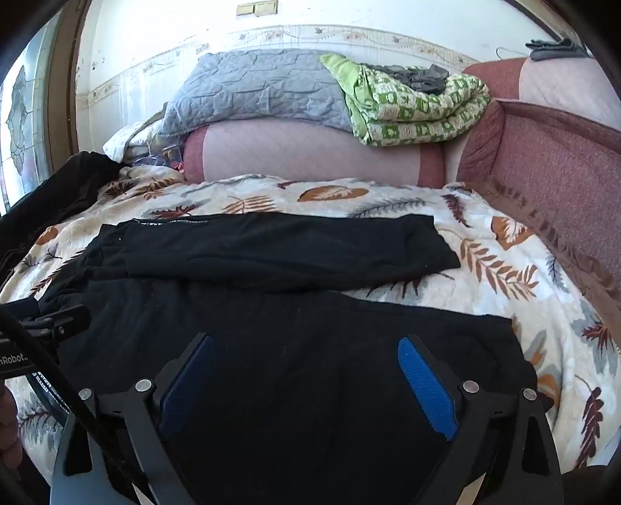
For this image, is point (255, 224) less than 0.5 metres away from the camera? Yes.
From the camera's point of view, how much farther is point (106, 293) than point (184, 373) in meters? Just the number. 0.114
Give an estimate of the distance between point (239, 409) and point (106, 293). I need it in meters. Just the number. 0.200
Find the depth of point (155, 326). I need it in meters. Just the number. 0.168
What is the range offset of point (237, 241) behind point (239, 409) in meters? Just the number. 0.144
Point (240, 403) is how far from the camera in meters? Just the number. 0.127
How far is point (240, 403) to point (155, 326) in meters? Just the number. 0.101
